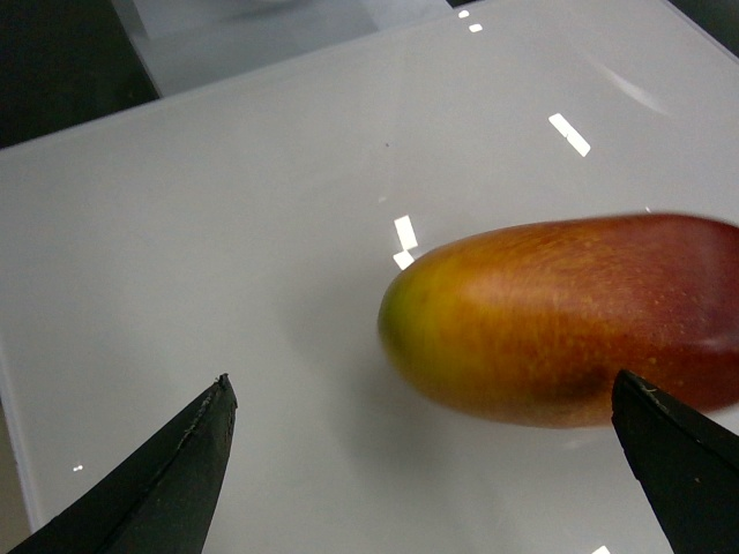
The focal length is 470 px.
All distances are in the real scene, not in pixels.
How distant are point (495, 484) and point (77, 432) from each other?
0.484ft

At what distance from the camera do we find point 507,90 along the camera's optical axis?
237 millimetres

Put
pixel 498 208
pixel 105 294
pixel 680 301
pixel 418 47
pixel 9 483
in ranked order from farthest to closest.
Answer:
1. pixel 418 47
2. pixel 498 208
3. pixel 105 294
4. pixel 9 483
5. pixel 680 301

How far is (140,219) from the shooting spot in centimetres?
19.8

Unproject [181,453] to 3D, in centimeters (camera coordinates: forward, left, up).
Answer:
(7.7, 3.3, -2.7)

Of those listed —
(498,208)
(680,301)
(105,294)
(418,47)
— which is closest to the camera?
(680,301)

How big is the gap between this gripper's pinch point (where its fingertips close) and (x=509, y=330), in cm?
2.7

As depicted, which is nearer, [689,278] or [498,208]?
[689,278]

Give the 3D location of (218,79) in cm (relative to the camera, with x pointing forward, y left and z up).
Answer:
(23.1, 8.0, 10.5)

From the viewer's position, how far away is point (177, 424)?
0.083 meters

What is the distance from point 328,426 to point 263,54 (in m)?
0.192

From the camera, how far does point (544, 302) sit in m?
0.107

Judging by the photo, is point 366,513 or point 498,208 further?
point 498,208

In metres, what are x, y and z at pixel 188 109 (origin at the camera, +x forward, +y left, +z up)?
(0.218, 0.090, 0.085)

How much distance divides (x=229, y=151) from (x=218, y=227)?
40 millimetres

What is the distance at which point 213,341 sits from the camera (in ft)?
0.587

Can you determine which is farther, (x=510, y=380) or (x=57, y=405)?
(x=57, y=405)

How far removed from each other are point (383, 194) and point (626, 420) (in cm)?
14.1

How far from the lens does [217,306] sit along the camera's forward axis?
0.183 meters

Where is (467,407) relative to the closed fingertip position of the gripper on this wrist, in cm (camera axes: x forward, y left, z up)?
(2.7, -1.5, -1.0)

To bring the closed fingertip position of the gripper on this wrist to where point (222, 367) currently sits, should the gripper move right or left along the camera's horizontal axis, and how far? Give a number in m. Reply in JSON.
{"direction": "left", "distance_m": 0.069}

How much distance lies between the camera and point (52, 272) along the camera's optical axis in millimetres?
185

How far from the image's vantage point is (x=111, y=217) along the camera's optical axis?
19.7 centimetres

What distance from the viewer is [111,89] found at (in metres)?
0.225

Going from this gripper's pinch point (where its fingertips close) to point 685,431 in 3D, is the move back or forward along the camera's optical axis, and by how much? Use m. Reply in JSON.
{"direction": "back", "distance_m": 0.022}

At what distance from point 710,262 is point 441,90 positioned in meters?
0.163

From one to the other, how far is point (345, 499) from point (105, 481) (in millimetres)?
106
